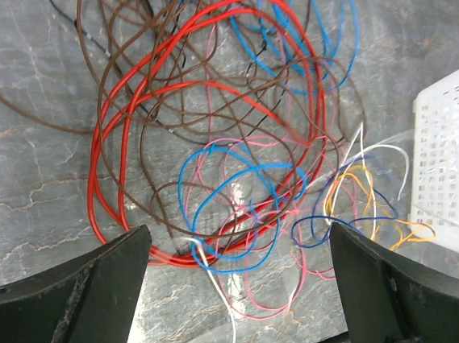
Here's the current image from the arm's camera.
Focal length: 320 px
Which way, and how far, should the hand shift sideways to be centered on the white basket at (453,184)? Right: 24.1 centimetres.
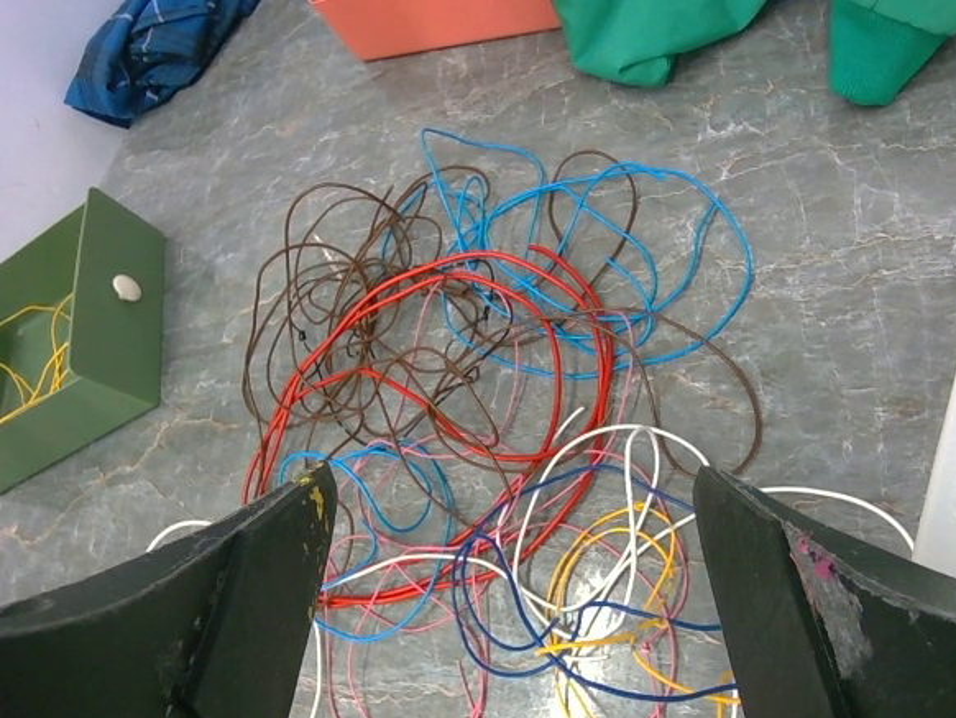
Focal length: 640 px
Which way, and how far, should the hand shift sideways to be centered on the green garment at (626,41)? Right: 6.3 centimetres.
